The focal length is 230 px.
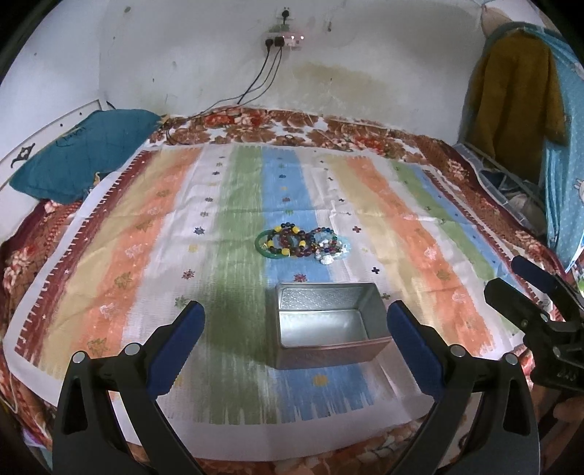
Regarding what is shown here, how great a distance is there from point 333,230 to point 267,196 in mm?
181

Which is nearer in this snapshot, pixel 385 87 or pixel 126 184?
pixel 126 184

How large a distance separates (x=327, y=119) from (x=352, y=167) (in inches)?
14.64

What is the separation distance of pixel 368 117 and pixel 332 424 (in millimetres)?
1209

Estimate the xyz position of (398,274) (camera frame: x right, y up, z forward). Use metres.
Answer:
(0.196, -0.064, 0.398)

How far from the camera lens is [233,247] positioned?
396mm

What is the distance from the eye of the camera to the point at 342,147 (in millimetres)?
854

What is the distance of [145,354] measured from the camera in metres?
0.062

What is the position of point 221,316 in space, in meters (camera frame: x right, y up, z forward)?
(-0.104, -0.104, 0.288)

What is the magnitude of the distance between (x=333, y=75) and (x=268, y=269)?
37.92 inches

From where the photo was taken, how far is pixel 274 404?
0.208 m

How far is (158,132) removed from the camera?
2.434 ft

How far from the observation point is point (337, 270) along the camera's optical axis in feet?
1.282

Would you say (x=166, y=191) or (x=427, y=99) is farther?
(x=427, y=99)

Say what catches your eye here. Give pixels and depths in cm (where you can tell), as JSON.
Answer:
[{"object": "open metal tin", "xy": [329, 325], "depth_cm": 30.5}, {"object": "teal pillow", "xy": [84, 161]}, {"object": "rack", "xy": [511, 183]}, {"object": "green bangle", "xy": [259, 247]}, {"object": "brown floral blanket", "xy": [329, 132], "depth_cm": 90.2}, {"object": "striped cloth", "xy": [234, 219], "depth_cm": 45.6}]

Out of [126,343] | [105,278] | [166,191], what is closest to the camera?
[126,343]

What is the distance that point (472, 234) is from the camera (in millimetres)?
563

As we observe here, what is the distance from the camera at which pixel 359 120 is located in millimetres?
994
